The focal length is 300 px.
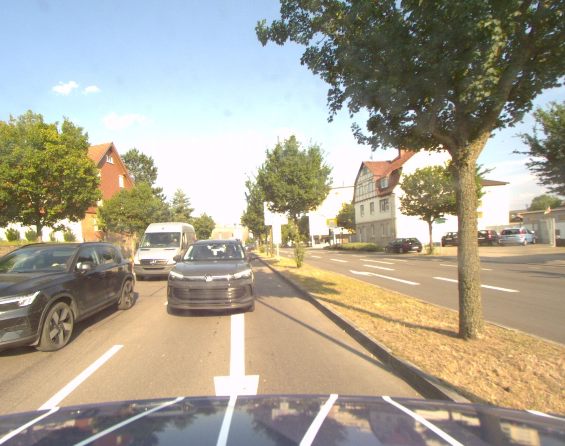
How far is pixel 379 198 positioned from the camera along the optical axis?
40.2 metres

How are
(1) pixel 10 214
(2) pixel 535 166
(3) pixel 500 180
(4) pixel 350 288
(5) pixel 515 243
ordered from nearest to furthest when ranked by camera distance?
(4) pixel 350 288 < (1) pixel 10 214 < (2) pixel 535 166 < (5) pixel 515 243 < (3) pixel 500 180

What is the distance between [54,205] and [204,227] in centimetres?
3266

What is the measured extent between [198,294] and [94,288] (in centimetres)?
192

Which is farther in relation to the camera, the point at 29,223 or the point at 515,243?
the point at 515,243

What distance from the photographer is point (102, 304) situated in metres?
5.29

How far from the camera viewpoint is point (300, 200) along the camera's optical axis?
1290 centimetres

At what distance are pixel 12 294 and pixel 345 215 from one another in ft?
174

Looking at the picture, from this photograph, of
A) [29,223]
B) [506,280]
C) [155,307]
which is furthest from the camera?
[29,223]

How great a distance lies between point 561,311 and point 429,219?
63.3 feet

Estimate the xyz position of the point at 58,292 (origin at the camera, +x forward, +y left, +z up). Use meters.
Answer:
(3.93, 3.39, -1.04)

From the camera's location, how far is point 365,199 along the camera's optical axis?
144ft

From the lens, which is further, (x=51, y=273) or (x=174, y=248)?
(x=174, y=248)

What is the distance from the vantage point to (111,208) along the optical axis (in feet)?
75.7

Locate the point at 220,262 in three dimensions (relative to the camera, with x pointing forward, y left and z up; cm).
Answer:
(790, 174, -108)

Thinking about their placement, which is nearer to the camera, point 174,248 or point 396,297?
point 396,297

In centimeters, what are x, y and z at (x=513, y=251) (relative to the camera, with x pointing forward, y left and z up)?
(2576, -1711, -228)

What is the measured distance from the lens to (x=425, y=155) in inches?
172

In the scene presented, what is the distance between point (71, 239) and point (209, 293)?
99.7ft

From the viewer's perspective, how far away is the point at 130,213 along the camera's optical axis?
2325cm

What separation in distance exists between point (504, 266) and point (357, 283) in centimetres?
950

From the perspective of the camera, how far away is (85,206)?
1617 cm

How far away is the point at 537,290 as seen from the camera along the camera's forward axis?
9.65 meters
